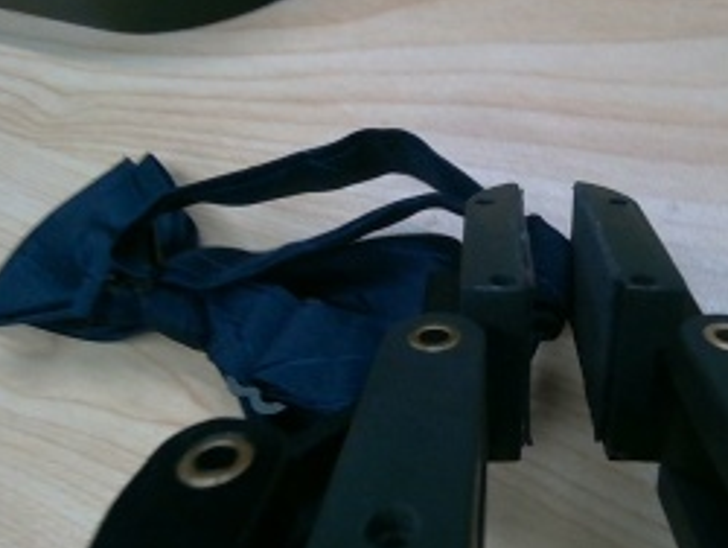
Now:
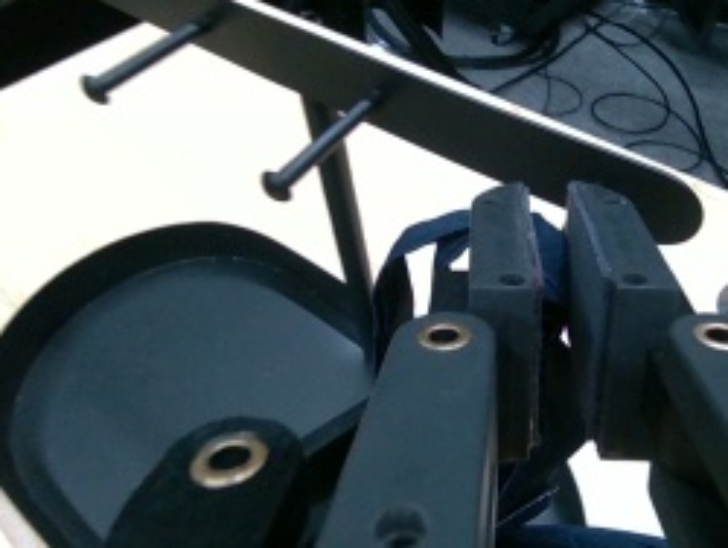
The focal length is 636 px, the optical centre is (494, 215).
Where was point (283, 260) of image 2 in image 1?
out of view
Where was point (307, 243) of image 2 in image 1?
out of view
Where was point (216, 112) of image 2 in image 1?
out of view
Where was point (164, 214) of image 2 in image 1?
out of view
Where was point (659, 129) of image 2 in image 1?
out of view
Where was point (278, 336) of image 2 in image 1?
out of view
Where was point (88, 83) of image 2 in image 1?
out of view
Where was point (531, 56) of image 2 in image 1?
out of view
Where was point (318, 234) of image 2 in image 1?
out of view
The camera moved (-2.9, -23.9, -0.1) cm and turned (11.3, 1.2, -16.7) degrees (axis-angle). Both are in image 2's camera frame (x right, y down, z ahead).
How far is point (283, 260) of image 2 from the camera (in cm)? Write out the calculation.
Match in image 1: out of view, so can't triangulate
Estimated depth ≈ 34.1 cm
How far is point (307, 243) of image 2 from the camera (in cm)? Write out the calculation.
Match in image 1: out of view, so can't triangulate
Estimated depth ≈ 38.3 cm
